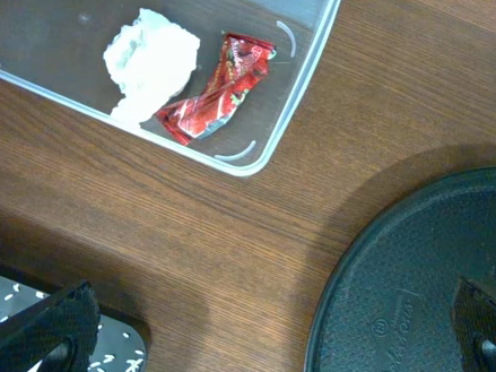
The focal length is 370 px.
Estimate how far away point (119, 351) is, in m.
0.287
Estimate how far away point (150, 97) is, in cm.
30.1
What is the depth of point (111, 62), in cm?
31.7
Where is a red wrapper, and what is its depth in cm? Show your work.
Pixel: (192, 118)
Endpoints: (174, 137), (259, 41)
Apparent span = sqrt((259 - 174)^2 + (137 - 41)^2) = 128 px
Real span ≈ 11.0 cm
Depth = focal length * real span / apparent span = 370 * 11.0 / 128 = 31.8 cm
